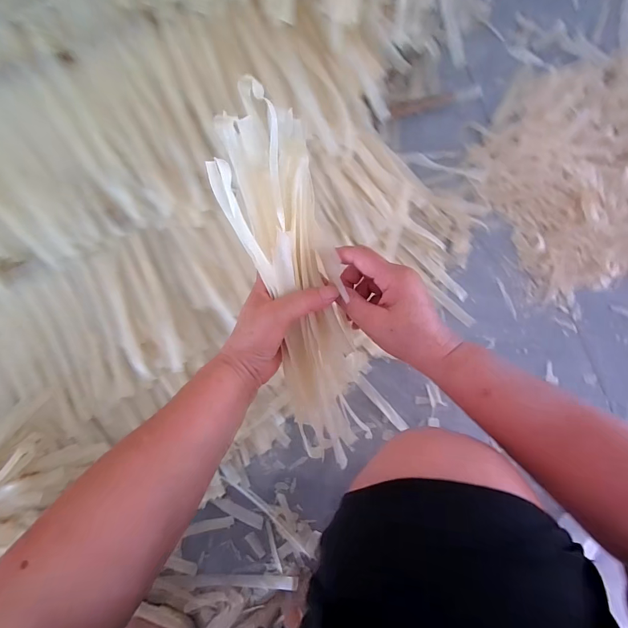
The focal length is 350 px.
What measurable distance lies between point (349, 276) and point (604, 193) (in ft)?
1.583

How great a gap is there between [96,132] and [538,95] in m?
0.738

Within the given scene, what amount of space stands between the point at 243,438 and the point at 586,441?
0.478 m

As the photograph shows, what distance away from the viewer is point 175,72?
1.804ft

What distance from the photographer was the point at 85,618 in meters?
0.196

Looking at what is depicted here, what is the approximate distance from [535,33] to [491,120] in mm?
197

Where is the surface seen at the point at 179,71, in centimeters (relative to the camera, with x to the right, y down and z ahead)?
(-21.1, -38.1, 55.1)

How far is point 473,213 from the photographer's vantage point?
60.2 cm

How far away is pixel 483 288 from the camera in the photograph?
60.0 centimetres

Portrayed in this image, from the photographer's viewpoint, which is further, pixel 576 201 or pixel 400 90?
pixel 400 90

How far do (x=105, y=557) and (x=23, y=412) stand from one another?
0.539 meters

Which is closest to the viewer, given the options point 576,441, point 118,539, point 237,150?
point 118,539

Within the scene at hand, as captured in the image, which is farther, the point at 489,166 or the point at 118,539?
the point at 489,166

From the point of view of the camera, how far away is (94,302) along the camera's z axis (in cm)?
61.6

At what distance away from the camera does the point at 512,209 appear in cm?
60.5

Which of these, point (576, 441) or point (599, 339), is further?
point (599, 339)

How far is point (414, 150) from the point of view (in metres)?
0.636

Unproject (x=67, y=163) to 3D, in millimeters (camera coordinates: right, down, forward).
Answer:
(-394, -240, 556)

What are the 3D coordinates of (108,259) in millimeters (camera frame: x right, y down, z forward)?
(-356, -95, 603)

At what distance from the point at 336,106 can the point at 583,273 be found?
0.483 m

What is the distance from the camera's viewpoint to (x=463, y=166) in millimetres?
622

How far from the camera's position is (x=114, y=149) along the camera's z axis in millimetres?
559

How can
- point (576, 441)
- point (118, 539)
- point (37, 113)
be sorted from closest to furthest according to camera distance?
point (118, 539) < point (576, 441) < point (37, 113)
